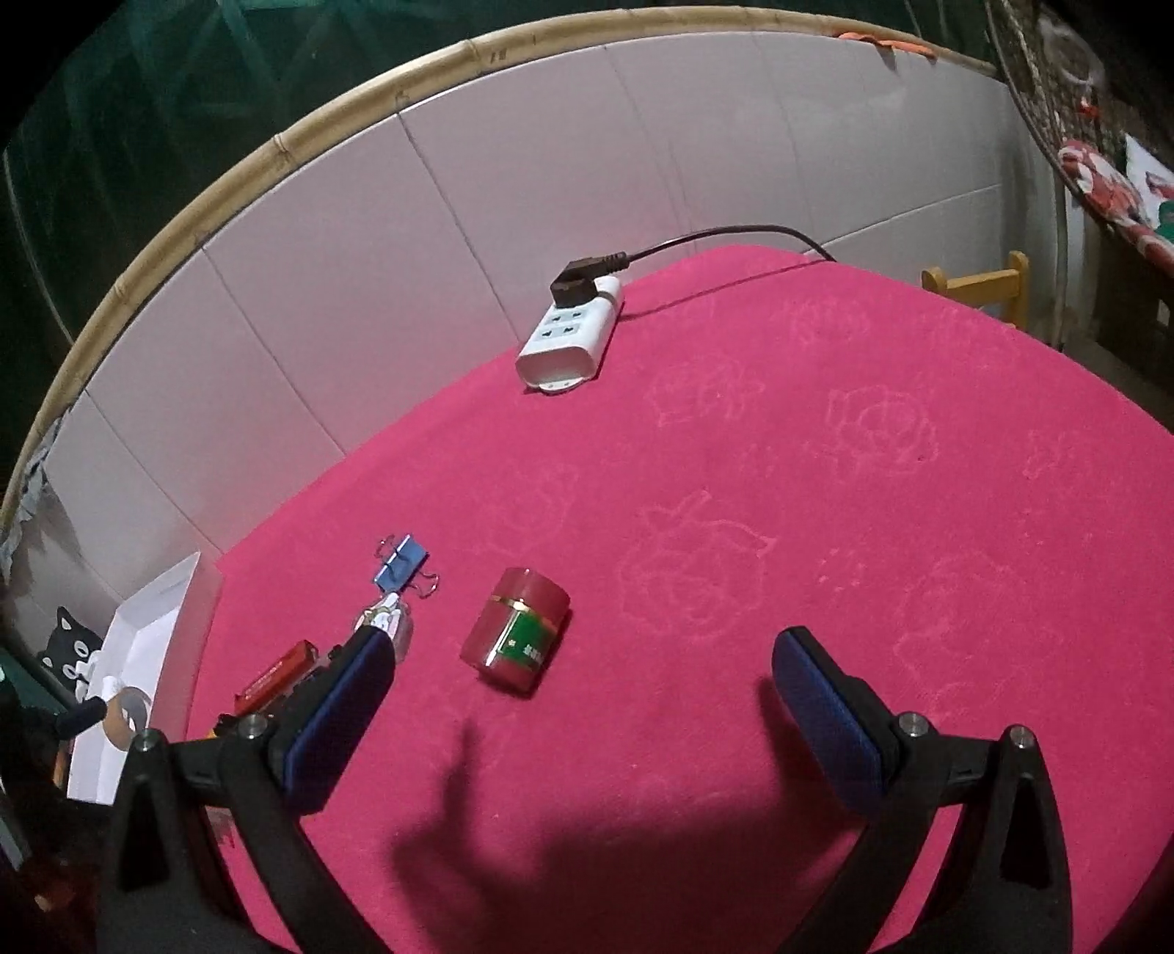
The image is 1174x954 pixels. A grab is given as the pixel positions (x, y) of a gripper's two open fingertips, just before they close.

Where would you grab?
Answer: [[491, 700], [570, 581]]

